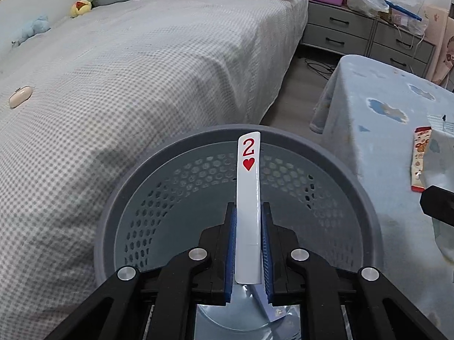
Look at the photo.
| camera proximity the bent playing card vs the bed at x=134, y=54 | the bent playing card |
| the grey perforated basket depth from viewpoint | 23cm |
